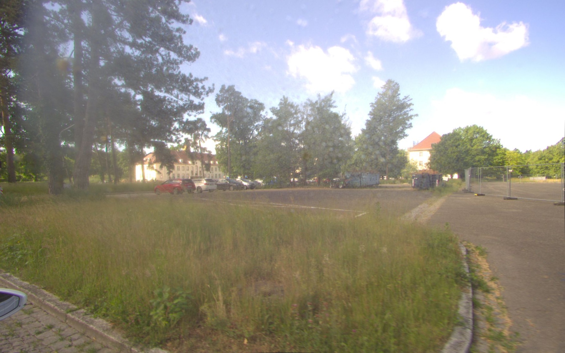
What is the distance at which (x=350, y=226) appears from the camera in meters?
5.64

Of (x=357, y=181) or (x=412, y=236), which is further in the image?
(x=357, y=181)

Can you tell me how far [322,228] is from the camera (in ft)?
18.1

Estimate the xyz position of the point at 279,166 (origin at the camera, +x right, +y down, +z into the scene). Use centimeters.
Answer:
(-41, -198, 3790)

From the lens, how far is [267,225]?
5.78 metres

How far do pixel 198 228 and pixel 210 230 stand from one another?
46 centimetres

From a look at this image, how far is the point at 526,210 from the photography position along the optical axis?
12506 millimetres

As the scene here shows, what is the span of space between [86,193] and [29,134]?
32958 millimetres

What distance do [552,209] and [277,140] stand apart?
943 inches

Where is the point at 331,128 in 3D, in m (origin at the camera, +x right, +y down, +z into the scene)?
(5.68, -6.00, 33.85)

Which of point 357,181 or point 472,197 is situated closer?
point 472,197

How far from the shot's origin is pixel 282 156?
3180 cm

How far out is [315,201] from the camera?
15.9m

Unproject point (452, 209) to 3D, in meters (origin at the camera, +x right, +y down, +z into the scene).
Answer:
(7.62, 1.20, 12.97)

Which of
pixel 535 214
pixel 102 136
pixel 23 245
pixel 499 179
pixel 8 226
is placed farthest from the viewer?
pixel 102 136

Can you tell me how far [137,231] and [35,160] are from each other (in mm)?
37697

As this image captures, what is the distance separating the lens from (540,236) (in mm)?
7275

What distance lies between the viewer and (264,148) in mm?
34460

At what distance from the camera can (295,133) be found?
31.2 m

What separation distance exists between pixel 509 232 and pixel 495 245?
2001 mm

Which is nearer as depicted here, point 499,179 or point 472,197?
point 499,179

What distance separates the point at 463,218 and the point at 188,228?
9.51 metres

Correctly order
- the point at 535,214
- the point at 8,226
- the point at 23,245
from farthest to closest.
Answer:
the point at 535,214
the point at 8,226
the point at 23,245
